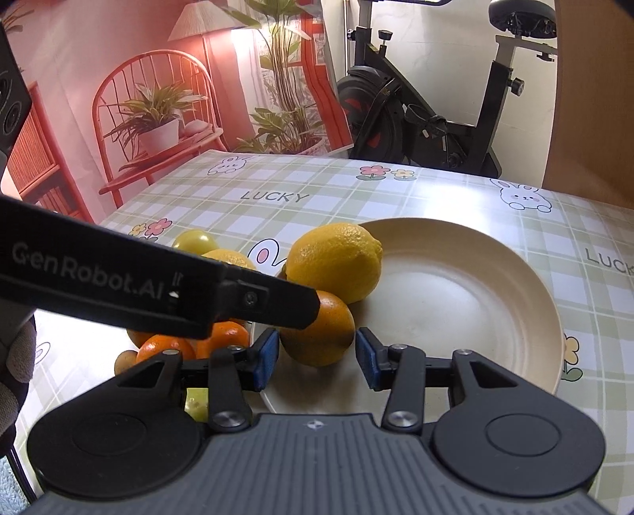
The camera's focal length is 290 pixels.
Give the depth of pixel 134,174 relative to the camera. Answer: ~76.3cm.
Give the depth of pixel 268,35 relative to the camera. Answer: ~80.4cm.
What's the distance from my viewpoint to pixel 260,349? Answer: ~10.6cm.
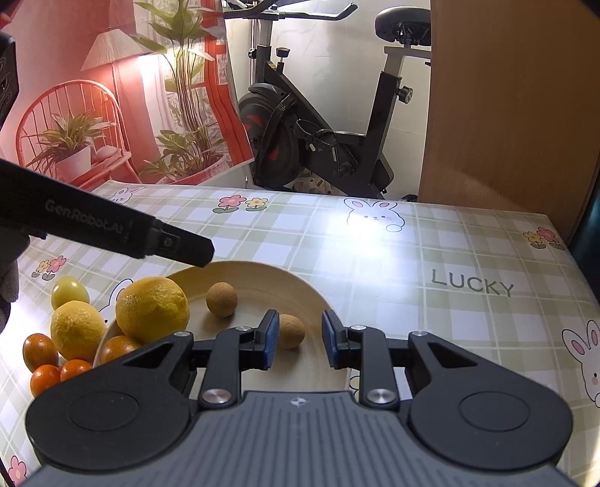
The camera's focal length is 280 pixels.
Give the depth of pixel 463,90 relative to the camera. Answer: ~32.8cm.
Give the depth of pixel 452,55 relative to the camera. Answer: ~30.5cm.
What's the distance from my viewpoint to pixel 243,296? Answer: ~23.6cm.
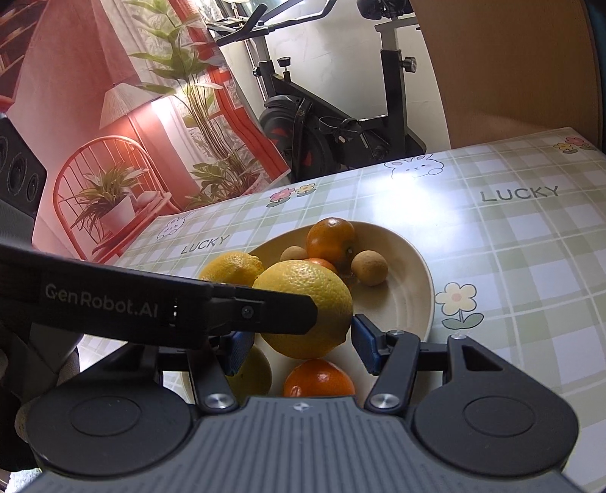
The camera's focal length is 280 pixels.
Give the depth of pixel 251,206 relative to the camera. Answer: ~43.6cm.
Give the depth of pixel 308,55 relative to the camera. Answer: ~113.6cm.
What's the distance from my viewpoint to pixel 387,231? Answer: ~21.1cm.
